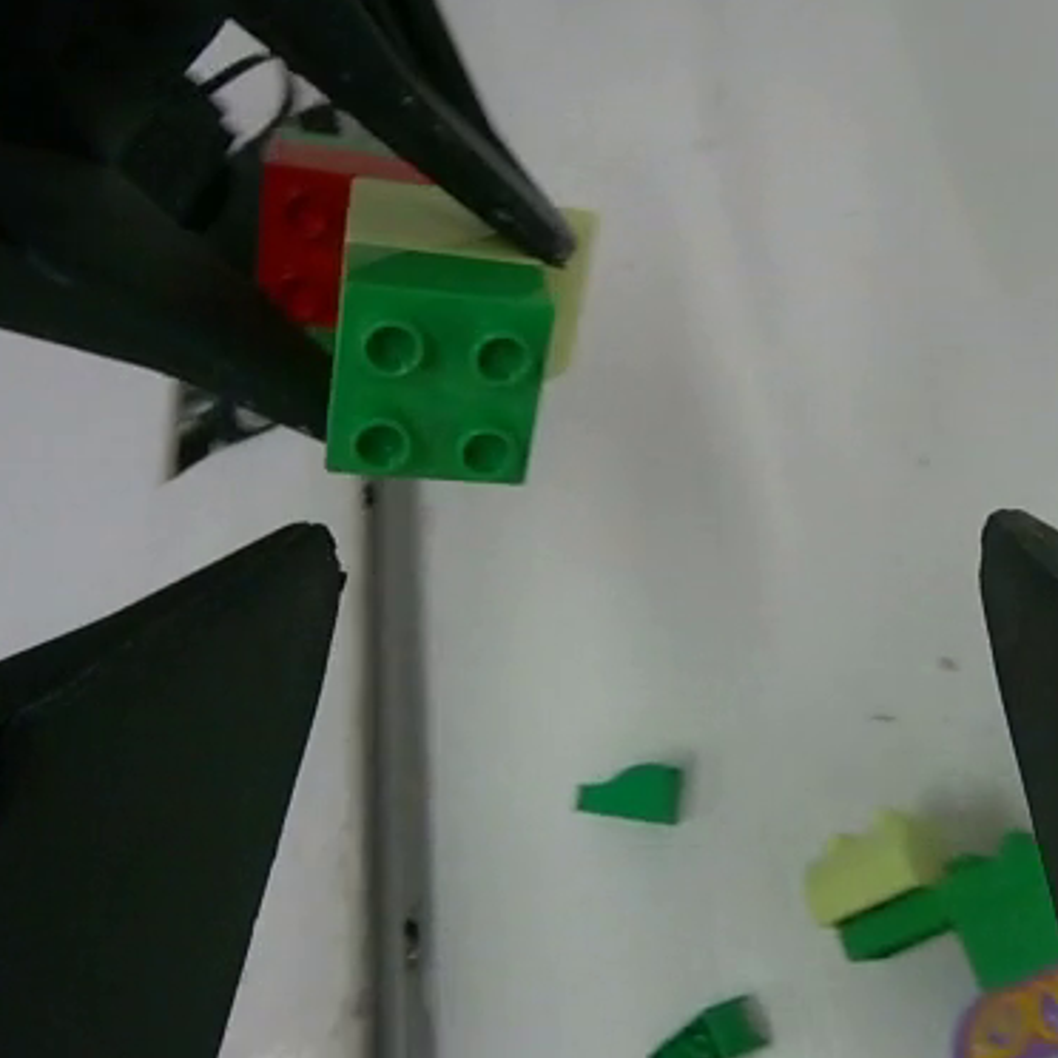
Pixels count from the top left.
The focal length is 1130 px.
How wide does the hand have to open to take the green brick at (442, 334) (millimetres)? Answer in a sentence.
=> The physical width of the green brick at (442, 334) comes out to 30 millimetres.
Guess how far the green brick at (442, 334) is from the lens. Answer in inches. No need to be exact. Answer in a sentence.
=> The camera sees the green brick at (442, 334) at a depth of 7 inches.
